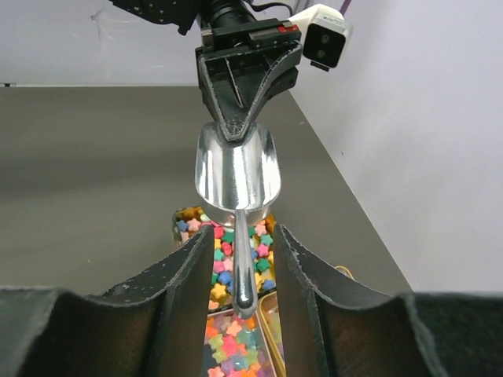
the metal scoop forward offset from the fingertips along the gripper's axis: 6 cm
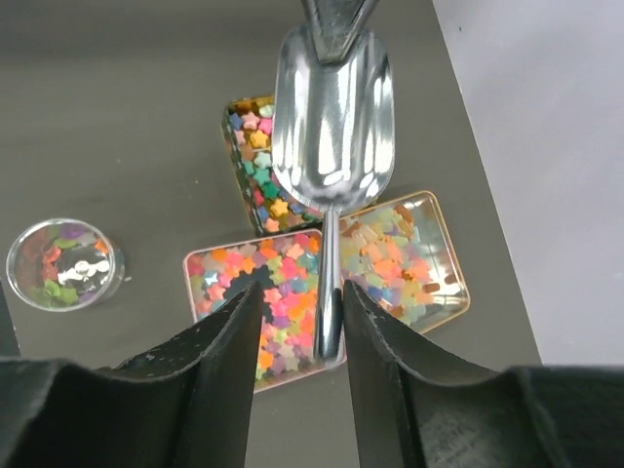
the metal scoop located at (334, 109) forward offset from the fingertips along the gripper's axis: 9 cm
